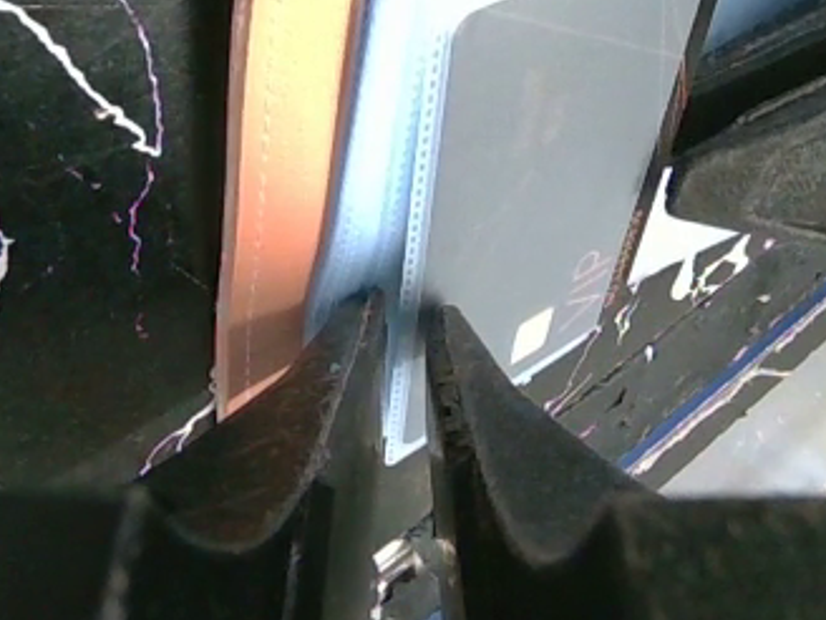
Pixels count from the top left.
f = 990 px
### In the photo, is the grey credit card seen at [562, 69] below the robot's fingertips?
No.

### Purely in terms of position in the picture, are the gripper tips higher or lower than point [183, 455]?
Higher.

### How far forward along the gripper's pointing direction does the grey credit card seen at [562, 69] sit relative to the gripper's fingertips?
0.6in forward.

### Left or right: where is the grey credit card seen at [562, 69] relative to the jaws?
right

